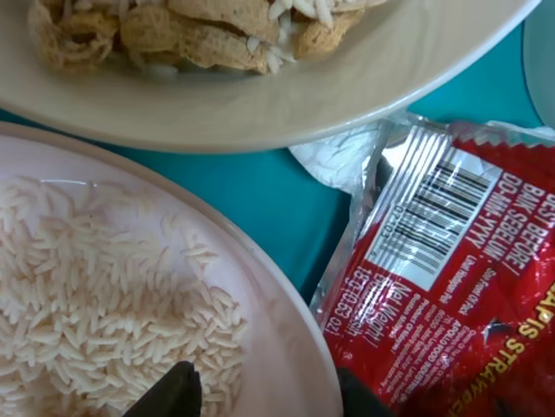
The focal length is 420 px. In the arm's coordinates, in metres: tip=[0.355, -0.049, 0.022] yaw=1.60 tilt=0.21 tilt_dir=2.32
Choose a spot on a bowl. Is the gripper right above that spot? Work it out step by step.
Bowl: pixel (419, 39)
Going straight down, the gripper lands at: (251, 348)
Error right in the picture: about 0.024 m
Error up in the picture: about 0.070 m
Picture right, in the arm's axes = (cos(yaw), sin(yaw)) = (cos(1.60), sin(1.60)) = (-0.029, 1.000)
Picture up, in the arm's axes = (-sin(yaw), cos(yaw)) = (-1.000, -0.029)
Move = error right * picture right + error up * picture up = 0.024 * (-0.029, 1.000) + 0.070 * (-1.000, -0.029) = (-0.071, 0.022) m
Target = tip + move = (0.355, -0.049) + (-0.071, 0.022) = (0.284, -0.027) m
Distance to move = sqrt((-0.071)^2 + 0.022^2) = 0.074 m
Lined up (within 0.02 m)? 0.074 >= 0.02, so no
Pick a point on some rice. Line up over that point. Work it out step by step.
Rice: pixel (36, 323)
Going straight down, the gripper lands at: (251, 348)
Error right in the picture: about -0.051 m
Error up in the picture: about 0.010 m
Picture right, in the arm's axes = (cos(yaw), sin(yaw)) = (cos(1.60), sin(1.60)) = (-0.029, 1.000)
Picture up, in the arm's axes = (-sin(yaw), cos(yaw)) = (-1.000, -0.029)
Move = error right * picture right + error up * picture up = -0.051 * (-0.029, 1.000) + 0.010 * (-1.000, -0.029) = (-0.009, -0.051) m
Target = tip + move = (0.355, -0.049) + (-0.009, -0.051) = (0.346, -0.100) m
Distance to move = sqrt((-0.009)^2 + (-0.051)^2) = 0.052 m
Lined up to begin with (within 0.02 m)? 0.052 >= 0.02, so no
